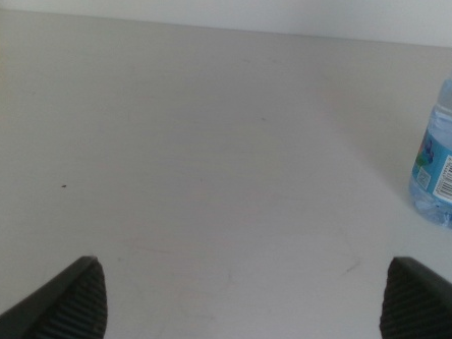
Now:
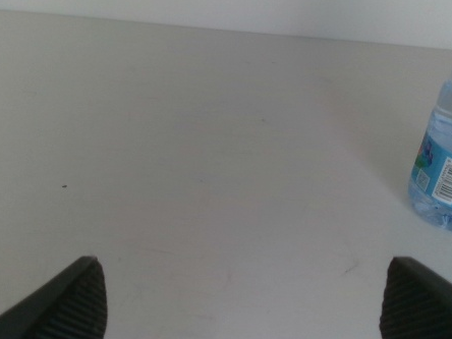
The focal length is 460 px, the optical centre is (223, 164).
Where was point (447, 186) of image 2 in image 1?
[448, 184]
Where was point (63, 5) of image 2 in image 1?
[62, 5]
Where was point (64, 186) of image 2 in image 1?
[64, 186]
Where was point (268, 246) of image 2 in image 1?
[268, 246]
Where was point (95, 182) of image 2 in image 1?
[94, 182]
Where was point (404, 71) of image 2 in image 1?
[404, 69]
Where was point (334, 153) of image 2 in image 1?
[334, 151]
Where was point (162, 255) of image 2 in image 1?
[162, 254]
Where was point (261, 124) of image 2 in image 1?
[261, 123]
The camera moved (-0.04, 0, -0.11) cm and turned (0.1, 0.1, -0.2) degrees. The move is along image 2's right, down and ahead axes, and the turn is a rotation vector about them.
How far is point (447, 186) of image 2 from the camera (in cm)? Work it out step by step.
Match in image 1: (448, 184)
Lens distortion: small
Without the rotation = (448, 184) rotated by (-0.1, -0.1, 0.2) degrees = (447, 186)
Shift in x = 447 − 447 = 0 px, too small to triangulate
Depth ≈ 30.7 cm
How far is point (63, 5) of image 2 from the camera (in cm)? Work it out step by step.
Match in image 1: (62, 5)
Lens distortion: small
Without the rotation = (62, 5) rotated by (-0.1, -0.1, 0.2) degrees = (62, 5)
Shift in x = 62 − 63 = -1 px, too small to triangulate
Depth ≈ 62.3 cm
